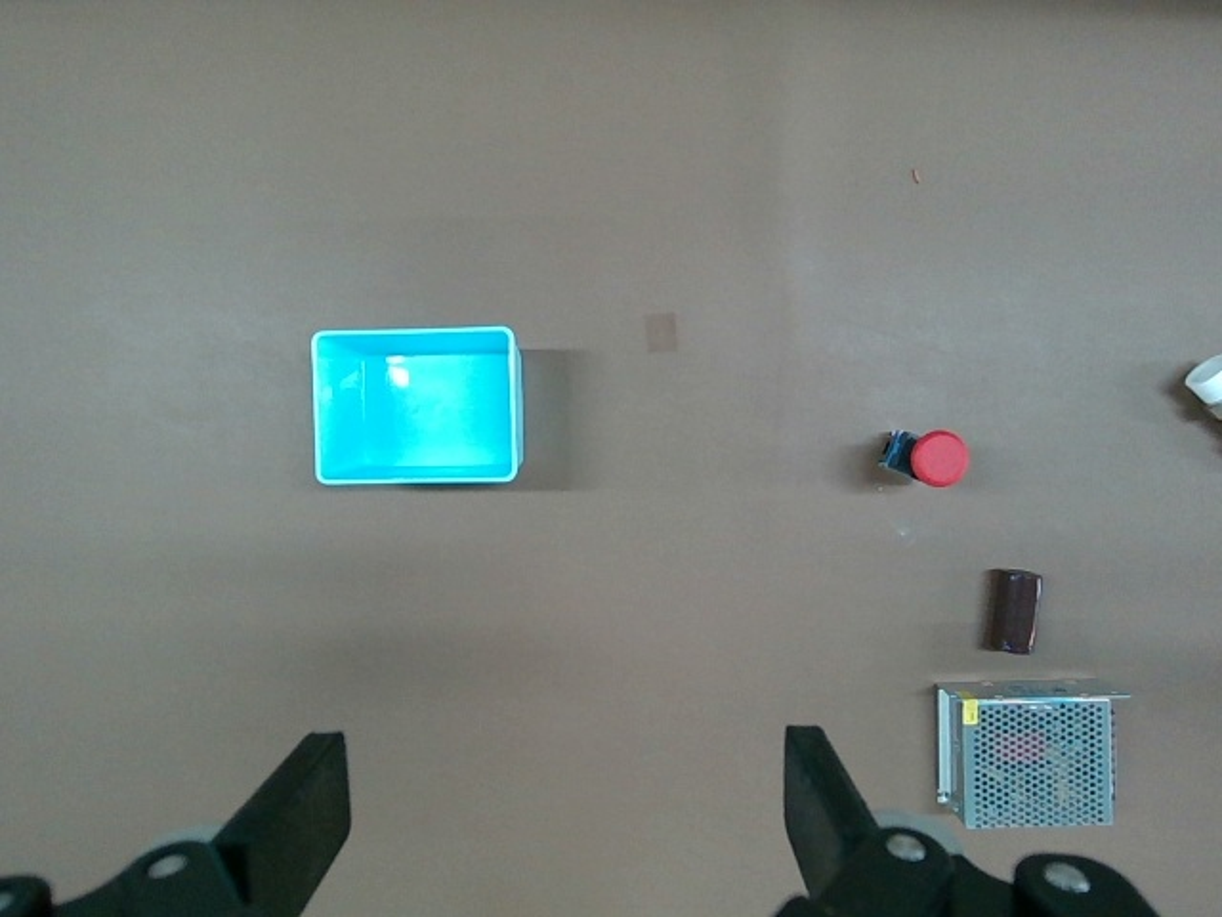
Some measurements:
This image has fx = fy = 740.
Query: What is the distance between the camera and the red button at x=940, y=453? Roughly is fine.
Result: 50 cm
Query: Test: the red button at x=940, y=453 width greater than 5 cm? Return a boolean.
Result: False
